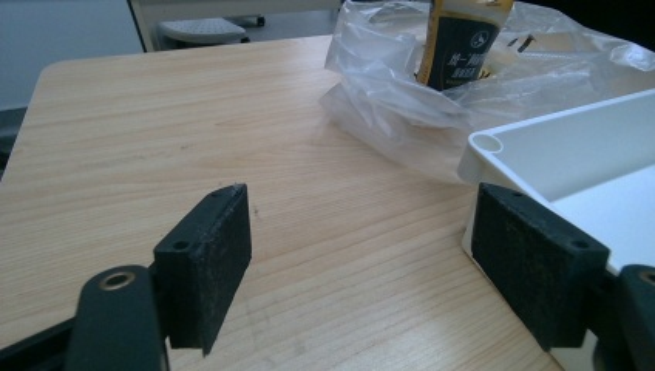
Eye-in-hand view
How far does the bottle at pixel (459,47) lie from the point of view of this shot?
a. 0.25 m
b. 1.02 m
c. 0.51 m
d. 2.04 m
Answer:
a
what's the real distance the bottle at pixel (459,47) to point (624,65)
a. 0.32 m
b. 0.19 m
Answer:
b
how far point (14,251) from point (71,232)
a. 0.11 m
b. 0.03 m
c. 0.02 m
d. 0.06 m
Answer:
b
For this image, determine the depth of point (71,232).
a. 0.12 m
b. 0.22 m
Answer:
b
What depth would a depth sensor at the camera report for point (14,251)?
a. 0.21 m
b. 1.88 m
c. 0.91 m
d. 0.44 m
Answer:
a
Out of point (111,61) and point (56,228), which one is the farther away?
a. point (111,61)
b. point (56,228)
Answer:
a
Tell me the distance from the viewpoint to point (111,194).
a. 0.12 m
b. 1.06 m
c. 0.25 m
d. 0.51 m
Answer:
c
